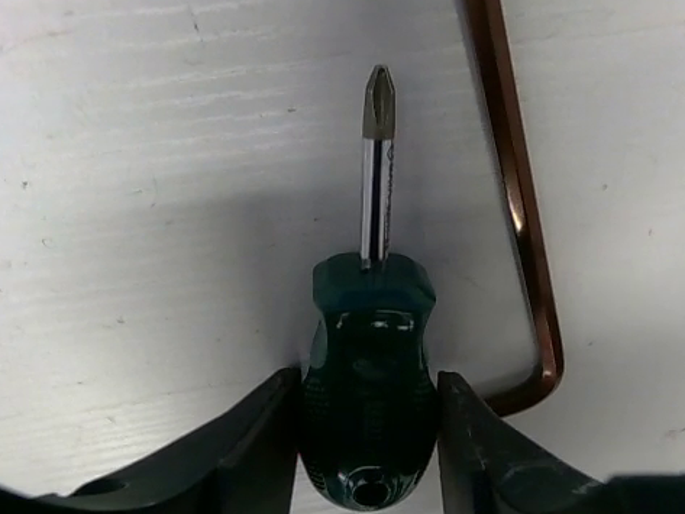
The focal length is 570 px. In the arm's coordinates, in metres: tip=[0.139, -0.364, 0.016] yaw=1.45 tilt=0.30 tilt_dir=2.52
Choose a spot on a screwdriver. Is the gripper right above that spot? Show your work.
Screwdriver: at (368, 423)
Going straight down, the gripper lands at: (368, 383)
Gap right in the image ~ -0.003 m
Gap up in the image ~ 0.013 m (measured in the arm's xy plane; from this camera angle, the point appears below the landing spot)
Image right, in the arm's axes = (cos(yaw), sin(yaw)) = (cos(1.45), sin(1.45)) = (0.121, 0.993)
Image up, in the arm's axes = (-sin(yaw), cos(yaw)) = (-0.993, 0.121)
Move = gap right * image right + gap up * image up = -0.003 * (0.121, 0.993) + 0.013 * (-0.993, 0.121) = (-0.013, -0.001) m
Goal = tip + move = (0.139, -0.364) + (-0.013, -0.001) = (0.126, -0.365) m
Length of the move = sqrt((-0.013)**2 + (-0.001)**2) = 0.013 m
Lined up (within 0.02 m)? 0.013 < 0.02, so yes
